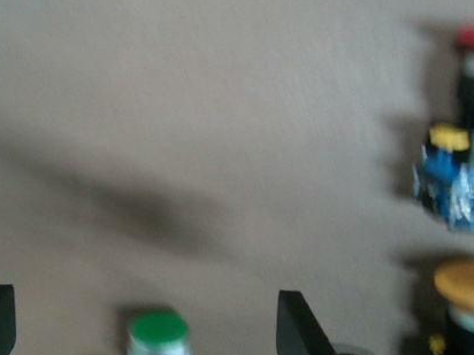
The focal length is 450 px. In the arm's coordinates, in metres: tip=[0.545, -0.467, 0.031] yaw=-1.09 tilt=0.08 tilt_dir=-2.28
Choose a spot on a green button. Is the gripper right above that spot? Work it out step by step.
Green button: pixel (154, 326)
Spot straight below the gripper: (149, 271)
Offset right in the image ~ 0.002 m
Offset up in the image ~ -0.022 m
Image right, in the arm's axes = (cos(yaw), sin(yaw)) = (cos(-1.09), sin(-1.09)) = (0.462, -0.887)
Image up, in the arm's axes = (-sin(yaw), cos(yaw)) = (0.887, 0.462)
Move = offset right * image right + offset up * image up = 0.002 * (0.462, -0.887) + (-0.022) * (0.887, 0.462) = (-0.019, -0.012) m
Target = tip + move = (0.545, -0.467) + (-0.019, -0.012) = (0.526, -0.479) m
Length of the move = sqrt((-0.019)**2 + (-0.012)**2) = 0.022 m
Lined up (within 0.02 m)? 0.022 >= 0.02, so no
